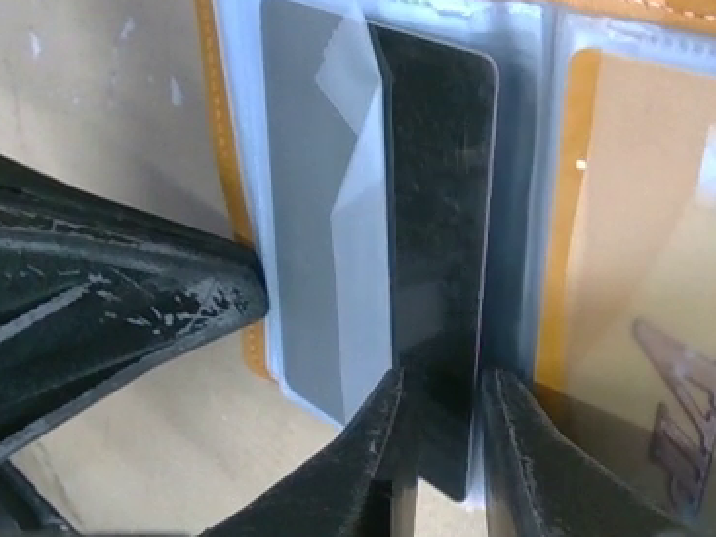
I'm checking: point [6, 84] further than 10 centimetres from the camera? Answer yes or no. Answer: yes
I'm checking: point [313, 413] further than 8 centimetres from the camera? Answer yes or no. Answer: yes
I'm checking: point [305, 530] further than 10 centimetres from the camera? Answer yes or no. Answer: no
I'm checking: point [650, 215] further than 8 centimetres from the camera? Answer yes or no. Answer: yes
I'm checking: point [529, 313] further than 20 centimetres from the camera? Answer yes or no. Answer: no
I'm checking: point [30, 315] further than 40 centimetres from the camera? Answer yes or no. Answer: no
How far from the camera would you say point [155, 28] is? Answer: 20.3 centimetres
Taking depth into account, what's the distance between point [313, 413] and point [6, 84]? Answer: 15.8 centimetres
